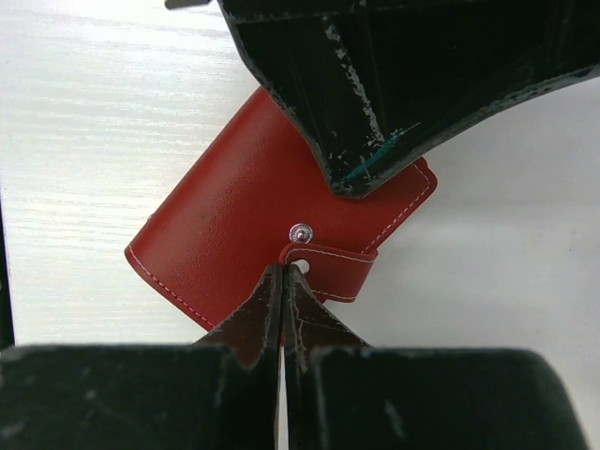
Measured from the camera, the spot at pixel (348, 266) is 0.156 m away.
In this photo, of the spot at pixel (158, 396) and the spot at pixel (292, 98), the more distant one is the spot at pixel (292, 98).
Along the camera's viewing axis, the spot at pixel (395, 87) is 0.098 m out.
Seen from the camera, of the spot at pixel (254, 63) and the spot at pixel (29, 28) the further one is the spot at pixel (29, 28).
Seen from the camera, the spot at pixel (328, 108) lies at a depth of 0.111 m.
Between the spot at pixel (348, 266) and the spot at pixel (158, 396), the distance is 0.129 m.
